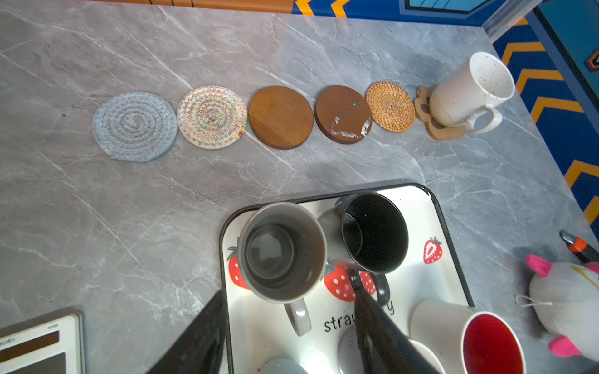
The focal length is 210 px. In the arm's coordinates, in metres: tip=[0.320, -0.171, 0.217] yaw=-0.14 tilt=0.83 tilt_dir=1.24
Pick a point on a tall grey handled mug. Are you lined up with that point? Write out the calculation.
Tall grey handled mug: pixel (281, 255)
Going straight down, the gripper lands at: (257, 278)
Gap right in the image ≈ 0.030 m
Gap up in the image ≈ 0.028 m
Image right, in the arm's axes = (cos(yaw), sin(yaw)) = (cos(-0.14), sin(-0.14)) = (0.990, -0.140)
Image up, in the arm's axes = (-sin(yaw), cos(yaw)) = (0.140, 0.990)
Move = gap right × image right + gap up × image up = 0.030 × (0.990, -0.140) + 0.028 × (0.140, 0.990) = (0.034, 0.024) m
Target = tip + move = (0.320, -0.171) + (0.034, 0.024) = (0.354, -0.147) m
Length of the move = √(0.034² + 0.024²) = 0.042 m
Lined up (within 0.02 m)? 0.042 ≥ 0.02, so no
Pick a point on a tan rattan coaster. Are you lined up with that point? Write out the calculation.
Tan rattan coaster: pixel (387, 99)
Going straight down, the gripper lands at: (257, 278)
Gap right in the image ≈ 0.238 m
Gap up in the image ≈ 0.304 m
Image right, in the arm's axes = (cos(yaw), sin(yaw)) = (cos(-0.14), sin(-0.14)) = (0.990, -0.140)
Image up, in the arm's axes = (-sin(yaw), cos(yaw)) = (0.140, 0.990)
Move = gap right × image right + gap up × image up = 0.238 × (0.990, -0.140) + 0.304 × (0.140, 0.990) = (0.278, 0.268) m
Target = tip + move = (0.320, -0.171) + (0.278, 0.268) = (0.598, 0.097) m
Length of the move = √(0.278² + 0.268²) = 0.386 m
Lined up (within 0.02 m)? 0.386 ≥ 0.02, so no
